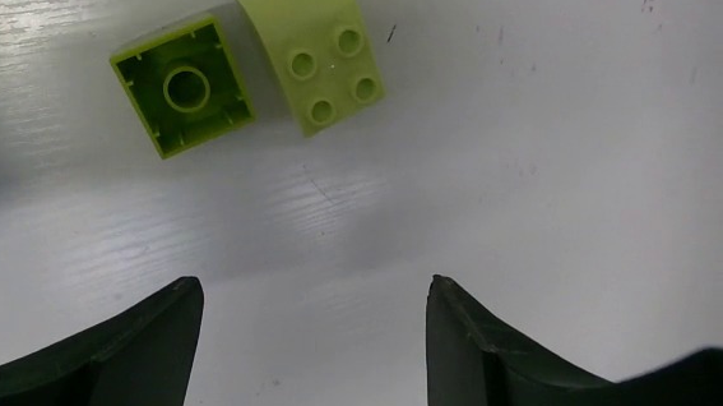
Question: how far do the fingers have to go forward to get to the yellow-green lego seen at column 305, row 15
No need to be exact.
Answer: approx. 6 centimeters

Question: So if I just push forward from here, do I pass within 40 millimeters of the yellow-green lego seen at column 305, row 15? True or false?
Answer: false

